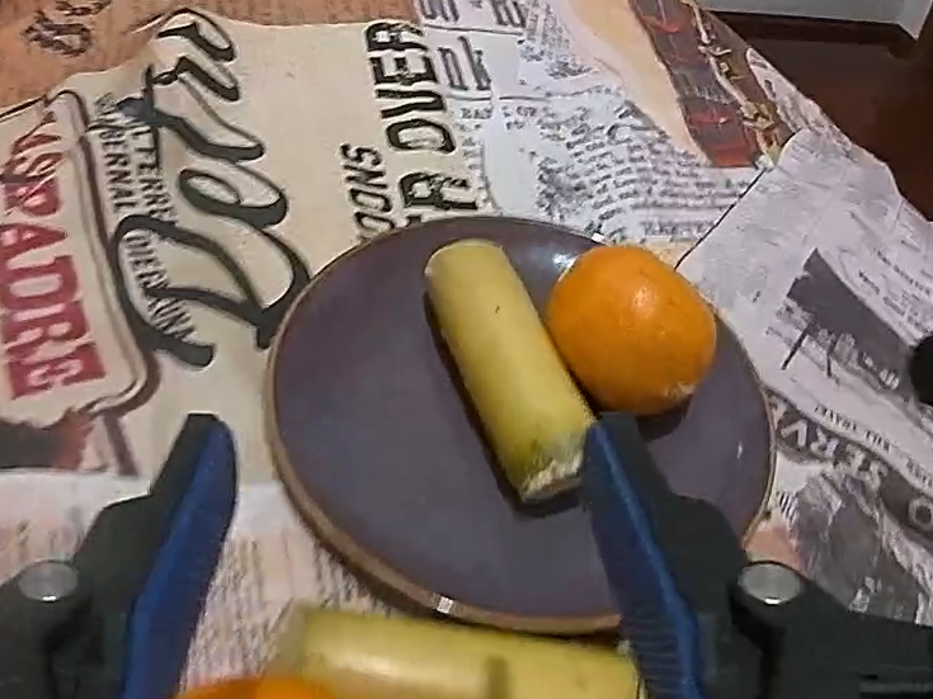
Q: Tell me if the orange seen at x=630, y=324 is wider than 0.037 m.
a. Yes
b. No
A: a. Yes
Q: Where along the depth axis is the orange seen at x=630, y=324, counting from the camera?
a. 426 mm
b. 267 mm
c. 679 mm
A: b. 267 mm
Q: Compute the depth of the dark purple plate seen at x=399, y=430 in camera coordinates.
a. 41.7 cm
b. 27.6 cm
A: b. 27.6 cm
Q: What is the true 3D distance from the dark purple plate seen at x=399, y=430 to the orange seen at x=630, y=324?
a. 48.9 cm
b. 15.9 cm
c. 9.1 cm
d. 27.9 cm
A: c. 9.1 cm
